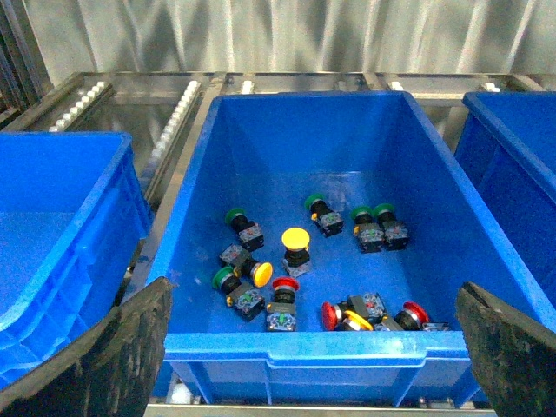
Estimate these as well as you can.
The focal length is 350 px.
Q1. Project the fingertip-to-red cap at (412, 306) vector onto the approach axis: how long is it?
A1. about 26 cm

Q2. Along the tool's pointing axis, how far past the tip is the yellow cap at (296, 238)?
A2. about 36 cm

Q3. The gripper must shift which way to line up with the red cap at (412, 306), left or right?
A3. right

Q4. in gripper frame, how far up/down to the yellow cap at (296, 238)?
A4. down 23 cm

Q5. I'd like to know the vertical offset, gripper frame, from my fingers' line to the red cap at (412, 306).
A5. down 26 cm

